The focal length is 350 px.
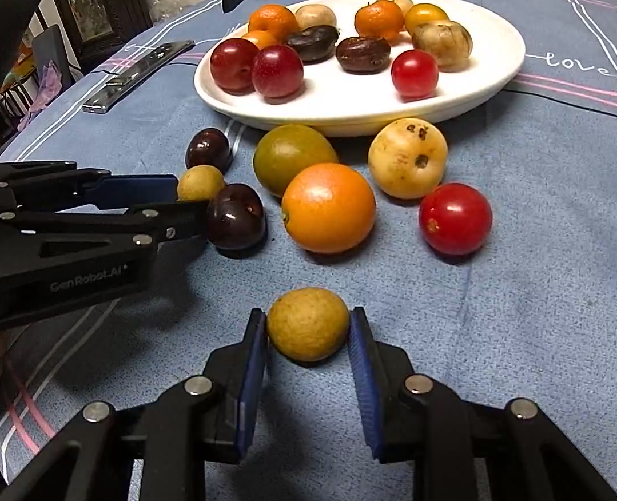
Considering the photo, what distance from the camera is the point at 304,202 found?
0.438ft

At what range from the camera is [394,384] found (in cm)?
8.1

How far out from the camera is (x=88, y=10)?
116.9cm

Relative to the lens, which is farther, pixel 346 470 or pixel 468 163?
pixel 468 163

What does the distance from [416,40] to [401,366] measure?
0.744 feet

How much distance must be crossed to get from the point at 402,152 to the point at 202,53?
0.327 metres

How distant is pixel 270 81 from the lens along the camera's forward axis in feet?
0.705

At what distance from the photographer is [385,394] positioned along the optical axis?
0.077 meters

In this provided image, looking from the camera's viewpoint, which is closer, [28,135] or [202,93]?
[202,93]

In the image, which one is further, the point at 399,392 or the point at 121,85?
the point at 121,85

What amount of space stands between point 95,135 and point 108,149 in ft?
0.178

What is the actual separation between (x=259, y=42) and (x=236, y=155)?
0.376 feet

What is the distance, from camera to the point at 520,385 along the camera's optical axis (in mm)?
101

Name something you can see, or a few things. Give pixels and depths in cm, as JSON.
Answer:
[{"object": "small yellow fruit", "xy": [198, 181], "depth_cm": 17.1}, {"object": "white plate", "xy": [497, 80], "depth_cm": 15.3}]

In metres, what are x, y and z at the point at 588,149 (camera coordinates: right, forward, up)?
(0.167, 0.154, 0.057)

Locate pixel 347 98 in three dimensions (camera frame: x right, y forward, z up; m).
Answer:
(0.026, 0.219, 0.102)

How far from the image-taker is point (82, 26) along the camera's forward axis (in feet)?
4.159

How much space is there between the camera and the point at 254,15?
264 millimetres
